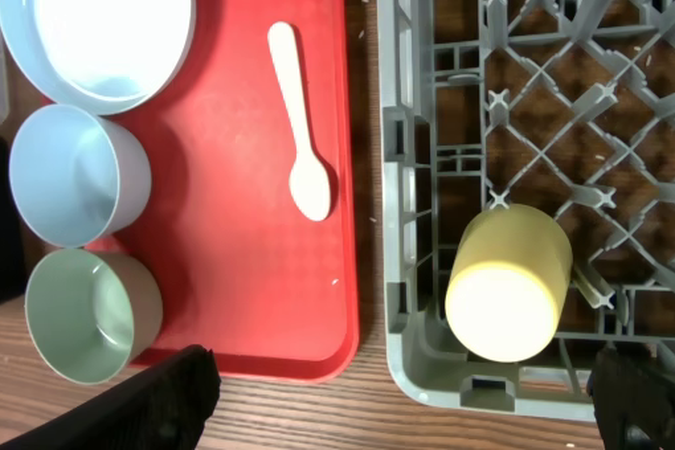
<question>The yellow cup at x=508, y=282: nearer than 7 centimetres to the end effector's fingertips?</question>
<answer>No.</answer>
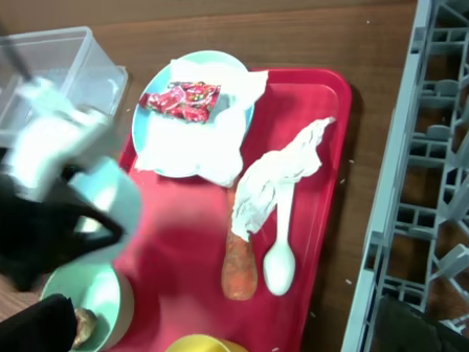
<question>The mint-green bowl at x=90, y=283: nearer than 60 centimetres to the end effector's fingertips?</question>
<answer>Yes.</answer>
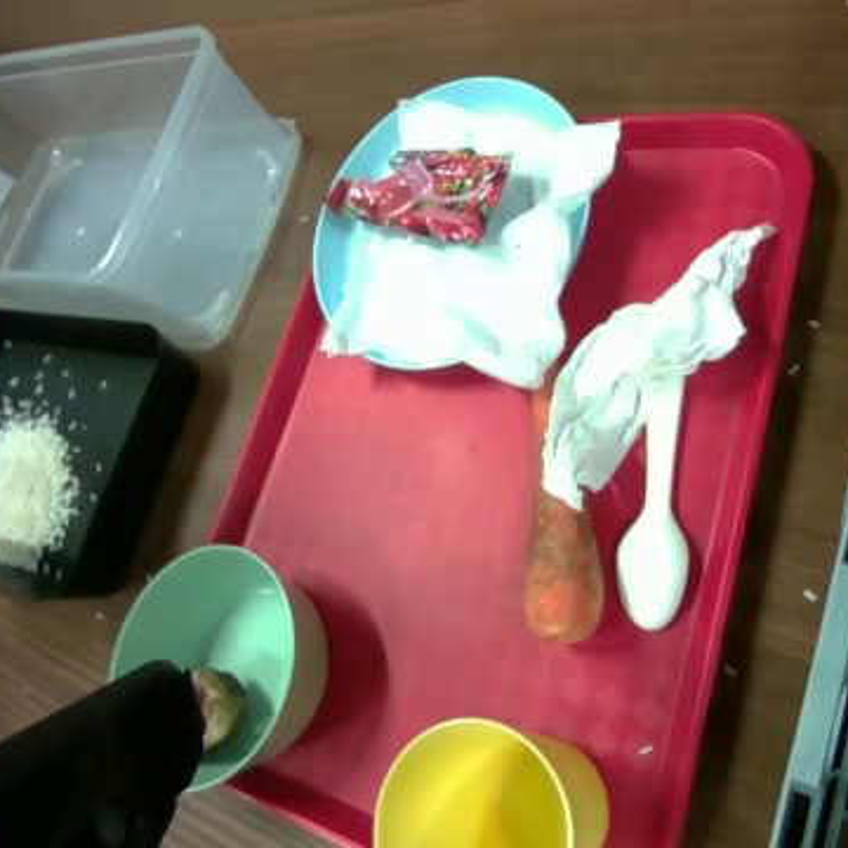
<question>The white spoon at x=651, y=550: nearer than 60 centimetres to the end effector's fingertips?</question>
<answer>Yes.</answer>
